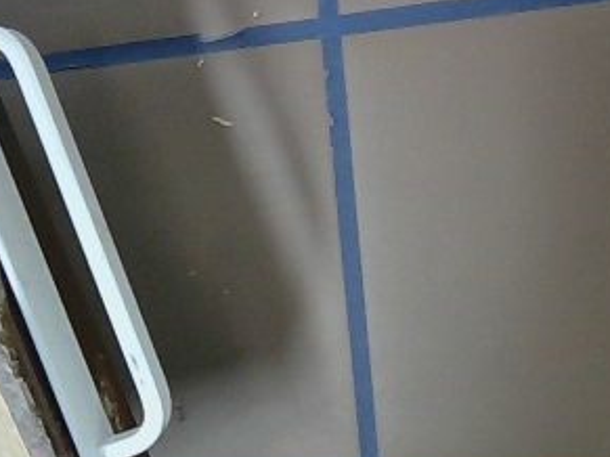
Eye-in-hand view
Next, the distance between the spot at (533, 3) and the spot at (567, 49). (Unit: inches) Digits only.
1.1
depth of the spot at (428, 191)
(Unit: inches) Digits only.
18.9
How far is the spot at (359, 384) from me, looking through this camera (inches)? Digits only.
19.7
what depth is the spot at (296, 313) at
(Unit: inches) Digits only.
19.6
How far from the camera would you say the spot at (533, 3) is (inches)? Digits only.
18.1
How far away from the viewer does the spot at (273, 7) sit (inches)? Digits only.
18.8
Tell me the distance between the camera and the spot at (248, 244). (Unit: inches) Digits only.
19.5
